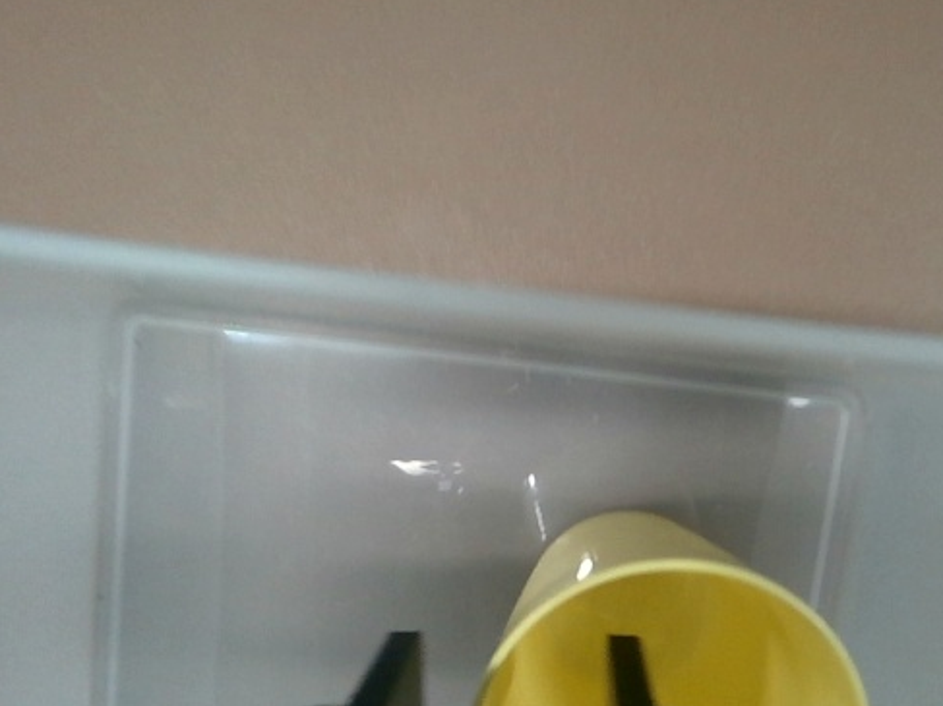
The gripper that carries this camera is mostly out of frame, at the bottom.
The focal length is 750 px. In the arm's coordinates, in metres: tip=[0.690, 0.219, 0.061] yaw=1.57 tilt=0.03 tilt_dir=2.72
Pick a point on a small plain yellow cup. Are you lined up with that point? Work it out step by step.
Small plain yellow cup: at (740, 654)
Going straight down, the gripper lands at: (512, 703)
Gap right in the image ≈ 0.058 m
Gap up in the image ≈ -0.002 m
Image right, in the arm's axes = (cos(yaw), sin(yaw)) = (cos(1.57), sin(1.57)) = (0.001, 1.000)
Image up, in the arm's axes = (-sin(yaw), cos(yaw)) = (-1.000, 0.001)
Move = gap right × image right + gap up × image up = 0.058 × (0.001, 1.000) + (-0.002) × (-1.000, 0.001) = (0.002, 0.058) m
New position = tip + move = (0.690, 0.219) + (0.002, 0.058) = (0.692, 0.277) m
Length of the move = √(0.002² + 0.058²) = 0.058 m
Lined up (within 0.02 m)? 0.058 ≥ 0.02, so no
